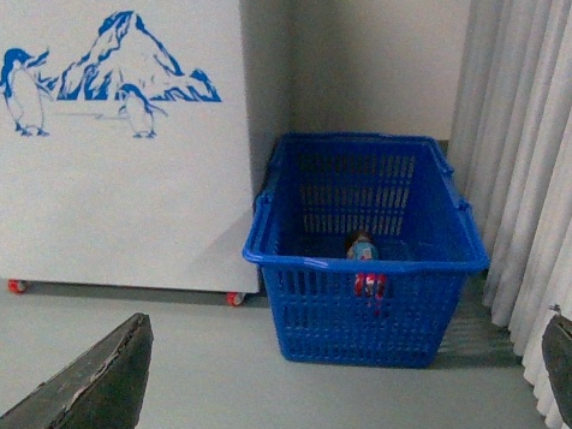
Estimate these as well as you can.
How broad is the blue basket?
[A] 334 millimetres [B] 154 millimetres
A
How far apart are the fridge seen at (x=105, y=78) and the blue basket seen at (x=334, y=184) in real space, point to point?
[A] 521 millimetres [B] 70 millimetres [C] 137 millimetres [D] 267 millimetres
A
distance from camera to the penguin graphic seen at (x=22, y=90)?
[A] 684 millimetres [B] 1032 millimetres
A
